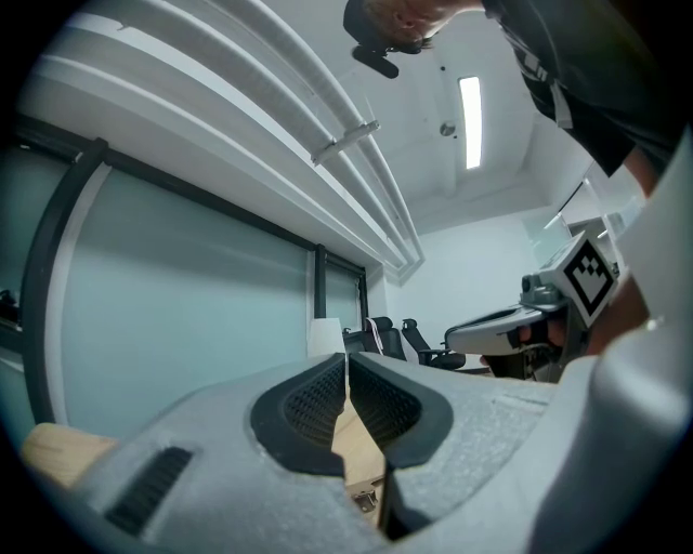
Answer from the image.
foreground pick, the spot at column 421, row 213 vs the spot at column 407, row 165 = spot at column 407, row 165
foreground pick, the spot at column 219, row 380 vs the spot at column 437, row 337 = spot at column 219, row 380
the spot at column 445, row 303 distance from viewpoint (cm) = 249
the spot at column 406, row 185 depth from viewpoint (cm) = 273
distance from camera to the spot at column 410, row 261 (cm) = 275
